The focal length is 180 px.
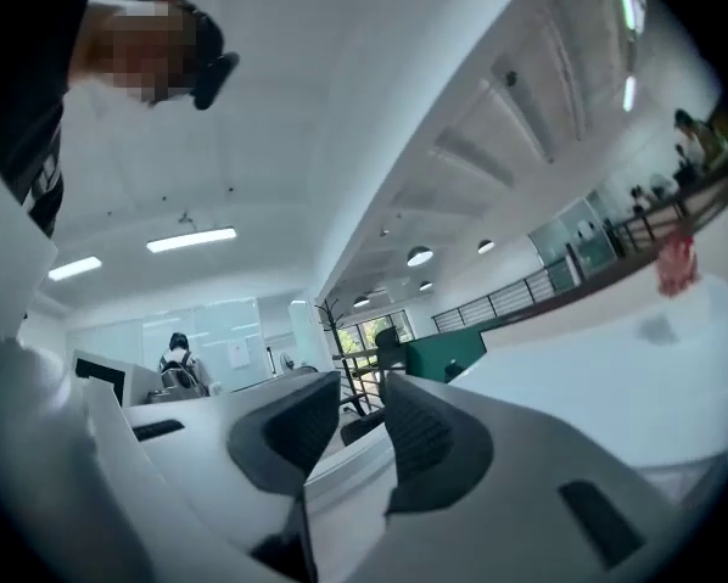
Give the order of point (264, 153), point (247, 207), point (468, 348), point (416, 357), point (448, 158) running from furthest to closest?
point (448, 158), point (247, 207), point (264, 153), point (416, 357), point (468, 348)

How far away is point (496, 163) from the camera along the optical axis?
2.98 m

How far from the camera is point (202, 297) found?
2309 millimetres

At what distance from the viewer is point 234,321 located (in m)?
2.46

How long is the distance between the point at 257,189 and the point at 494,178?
499.0 cm

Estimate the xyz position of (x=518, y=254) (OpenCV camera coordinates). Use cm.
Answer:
(451.1, -103.3, 442.0)

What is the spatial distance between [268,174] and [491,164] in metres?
4.30

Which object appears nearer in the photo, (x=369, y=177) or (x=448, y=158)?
(x=369, y=177)

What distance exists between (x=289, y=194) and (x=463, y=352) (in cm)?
278.1

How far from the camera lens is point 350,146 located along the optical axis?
1.39 meters

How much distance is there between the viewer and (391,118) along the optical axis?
36.56 inches

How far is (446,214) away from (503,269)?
2565 mm

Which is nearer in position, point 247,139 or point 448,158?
point 247,139

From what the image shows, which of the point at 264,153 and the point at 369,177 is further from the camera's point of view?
the point at 264,153

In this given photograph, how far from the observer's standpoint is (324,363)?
112.80 inches

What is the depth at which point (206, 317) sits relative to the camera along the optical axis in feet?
7.51

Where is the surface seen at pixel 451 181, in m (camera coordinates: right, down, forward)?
(1.859, -2.293, 3.308)

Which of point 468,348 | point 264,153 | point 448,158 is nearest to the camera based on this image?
point 468,348

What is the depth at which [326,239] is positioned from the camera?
2.24 metres

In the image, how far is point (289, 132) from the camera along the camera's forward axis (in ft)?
5.05

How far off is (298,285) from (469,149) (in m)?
3.97

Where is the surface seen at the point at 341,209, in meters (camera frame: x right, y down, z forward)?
(-0.227, -0.841, 1.764)

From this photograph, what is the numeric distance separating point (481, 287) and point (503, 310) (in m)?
1.05
